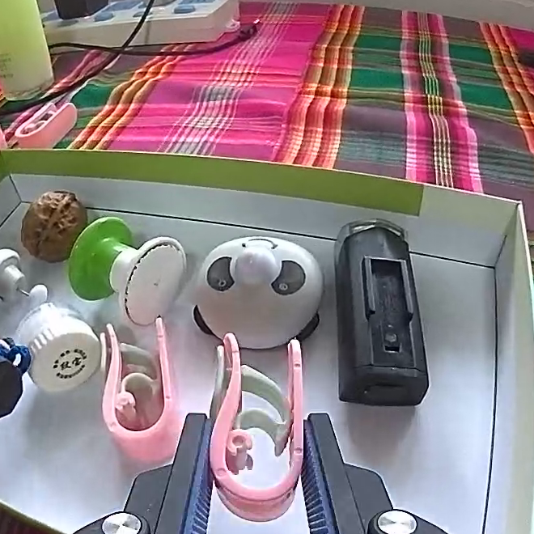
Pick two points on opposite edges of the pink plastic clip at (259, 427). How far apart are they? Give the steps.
True span ≈ 2.0 cm
Edges: (213, 426), (303, 429)
Apparent span = √((303 − 213)² + (429 − 426)²) = 90 px
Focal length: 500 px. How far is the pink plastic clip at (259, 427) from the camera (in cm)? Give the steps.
Depth = focal length × true span / apparent span = 500 × 2.0 / 90 = 11.1 cm
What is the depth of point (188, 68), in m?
0.330
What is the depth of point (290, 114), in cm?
26.8
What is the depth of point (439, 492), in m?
0.132
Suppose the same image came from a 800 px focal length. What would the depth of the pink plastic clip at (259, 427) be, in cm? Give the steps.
Depth = focal length × true span / apparent span = 800 × 2.0 / 90 = 17.8 cm
